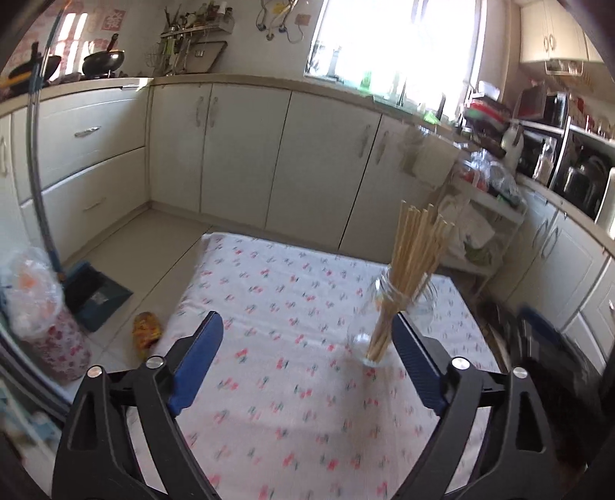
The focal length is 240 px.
point (250, 249) range from camera (cm)	41.0
depth at point (350, 410) (cm)	21.2
closer: point (190, 418) or point (322, 69)	point (190, 418)
range point (335, 73) to point (250, 249) (cm)	139.0
point (335, 73) depth (cm)	118.9
